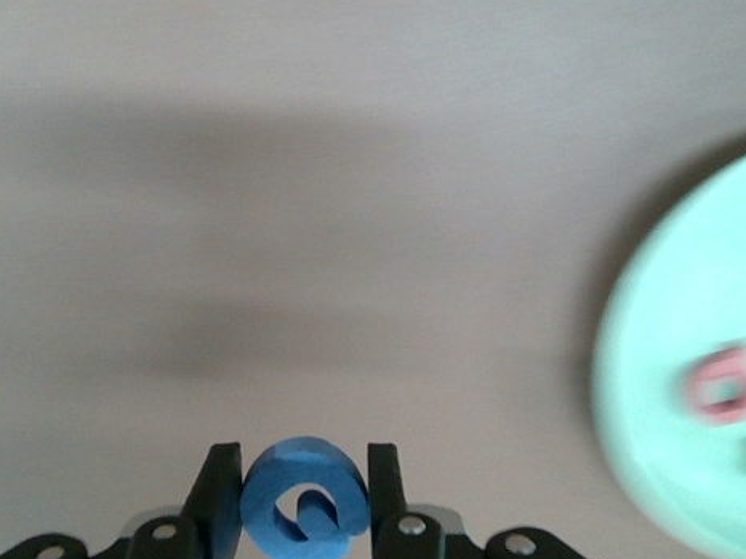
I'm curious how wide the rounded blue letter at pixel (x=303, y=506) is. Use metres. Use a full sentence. The physical width of the rounded blue letter at pixel (x=303, y=506) comes out to 0.031 m.
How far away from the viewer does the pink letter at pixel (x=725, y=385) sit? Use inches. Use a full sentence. The camera is separated from the pink letter at pixel (x=725, y=385) by 10.6 in.
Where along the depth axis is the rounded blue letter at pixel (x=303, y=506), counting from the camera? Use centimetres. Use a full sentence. In camera coordinates, the rounded blue letter at pixel (x=303, y=506) has a depth of 15.1 cm.
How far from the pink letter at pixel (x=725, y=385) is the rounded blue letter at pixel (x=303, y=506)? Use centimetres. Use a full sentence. The estimated distance from the pink letter at pixel (x=725, y=385) to the rounded blue letter at pixel (x=303, y=506) is 21.3 cm.
